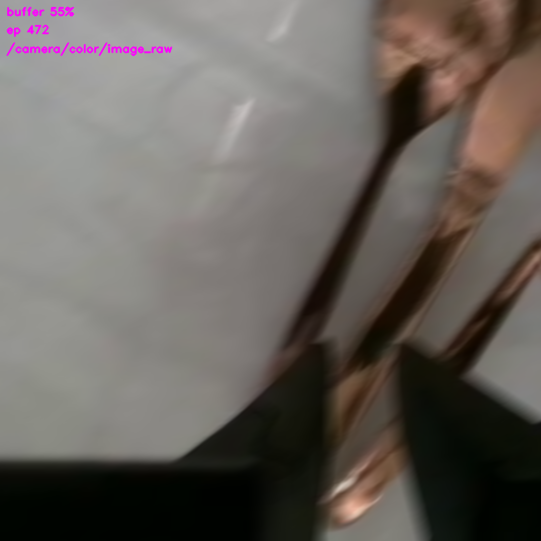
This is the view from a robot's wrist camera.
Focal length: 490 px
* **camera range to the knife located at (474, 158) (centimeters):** 12.1
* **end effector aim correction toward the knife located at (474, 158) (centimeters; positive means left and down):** [-2.9, -4.0]
